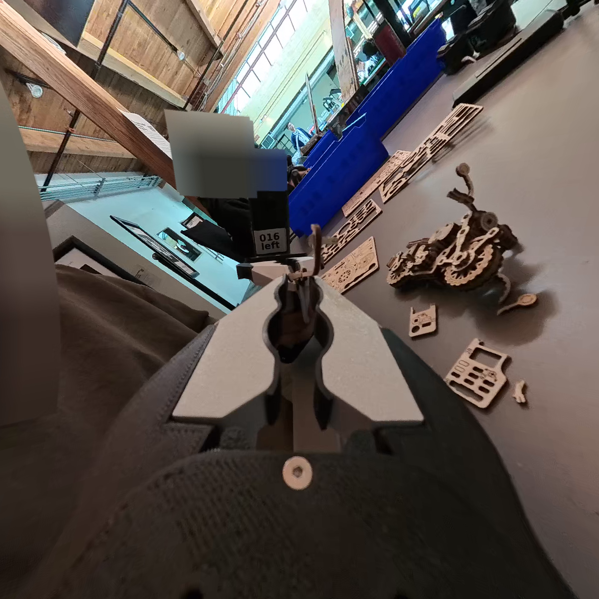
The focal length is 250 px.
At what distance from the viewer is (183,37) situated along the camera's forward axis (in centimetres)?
414.1

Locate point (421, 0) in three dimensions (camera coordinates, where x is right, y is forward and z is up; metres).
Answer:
(1.698, 3.502, 4.171)

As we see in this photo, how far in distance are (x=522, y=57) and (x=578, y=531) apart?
1.797ft

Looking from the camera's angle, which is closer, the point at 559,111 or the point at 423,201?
the point at 559,111

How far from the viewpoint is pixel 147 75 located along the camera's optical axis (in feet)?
12.06

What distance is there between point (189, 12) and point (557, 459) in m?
6.12

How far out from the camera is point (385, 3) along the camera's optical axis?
3.939ft

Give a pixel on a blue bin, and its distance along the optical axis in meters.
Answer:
[340,168], 0.582 meters

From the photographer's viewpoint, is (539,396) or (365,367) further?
(539,396)

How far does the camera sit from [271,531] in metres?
0.04

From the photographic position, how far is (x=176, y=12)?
12.064ft

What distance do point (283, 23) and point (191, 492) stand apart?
7239 mm

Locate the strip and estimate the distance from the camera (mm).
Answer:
(316,246), 135 mm

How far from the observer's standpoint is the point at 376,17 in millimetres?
4275

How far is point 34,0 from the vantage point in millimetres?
1544

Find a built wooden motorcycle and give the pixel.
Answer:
(454,256)

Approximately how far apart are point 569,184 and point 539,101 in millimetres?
169

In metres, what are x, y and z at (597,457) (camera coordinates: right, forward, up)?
(0.118, 0.099, -0.062)

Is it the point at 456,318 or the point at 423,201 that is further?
the point at 423,201

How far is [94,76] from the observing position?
2763 millimetres
